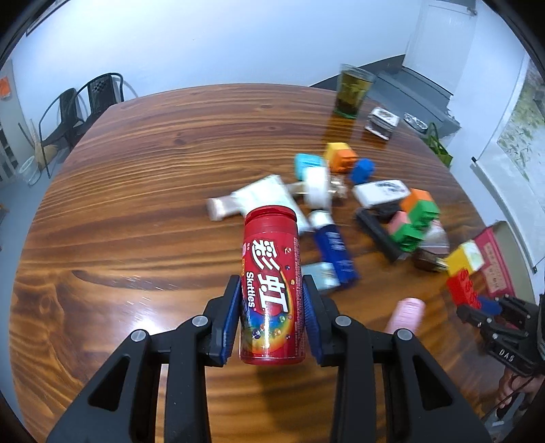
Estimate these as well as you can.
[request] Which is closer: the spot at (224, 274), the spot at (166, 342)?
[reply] the spot at (166, 342)
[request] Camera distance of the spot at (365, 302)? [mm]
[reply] 192 mm
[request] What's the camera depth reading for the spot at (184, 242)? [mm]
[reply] 213 mm
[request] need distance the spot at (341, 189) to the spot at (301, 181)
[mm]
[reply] 57 mm
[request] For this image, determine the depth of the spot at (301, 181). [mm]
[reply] 285 mm
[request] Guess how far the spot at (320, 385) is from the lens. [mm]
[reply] 142 mm
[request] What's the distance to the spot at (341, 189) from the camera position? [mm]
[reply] 263 mm
